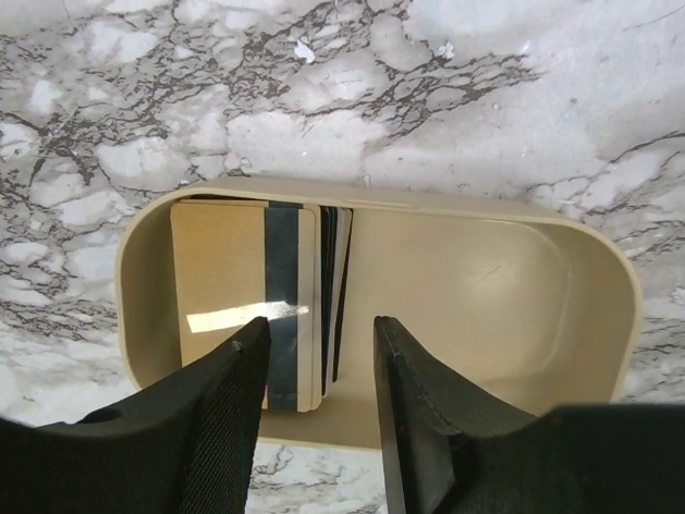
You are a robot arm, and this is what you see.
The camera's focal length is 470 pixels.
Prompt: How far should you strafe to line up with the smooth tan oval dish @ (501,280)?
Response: Right: 7.6 cm

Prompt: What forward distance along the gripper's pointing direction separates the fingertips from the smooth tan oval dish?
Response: 4.5 cm

